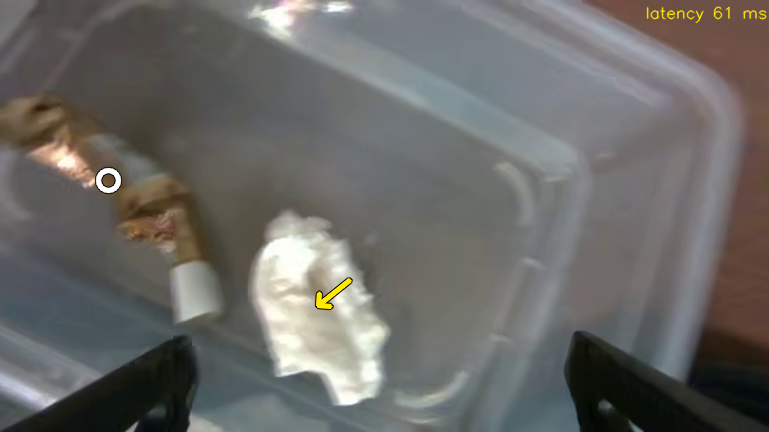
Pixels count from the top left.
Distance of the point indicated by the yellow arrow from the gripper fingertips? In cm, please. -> 7.7
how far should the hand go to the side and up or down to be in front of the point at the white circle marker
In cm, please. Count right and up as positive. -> [-13.2, +0.6]
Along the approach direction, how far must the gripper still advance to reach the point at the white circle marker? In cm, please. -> 10.2
